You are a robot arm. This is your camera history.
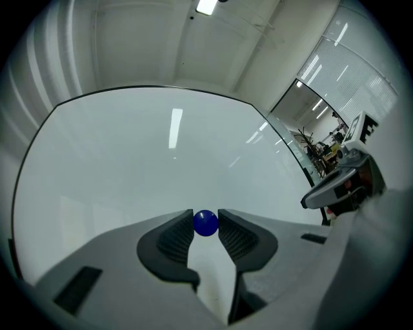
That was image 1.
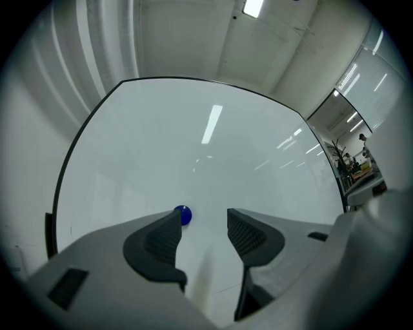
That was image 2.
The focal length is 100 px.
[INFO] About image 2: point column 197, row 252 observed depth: 12 centimetres.
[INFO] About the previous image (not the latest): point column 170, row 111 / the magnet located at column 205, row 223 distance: 31 centimetres.
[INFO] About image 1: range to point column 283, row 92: 130 centimetres.
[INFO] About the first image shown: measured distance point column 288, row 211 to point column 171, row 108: 49 centimetres.
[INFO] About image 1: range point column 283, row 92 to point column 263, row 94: 48 centimetres.
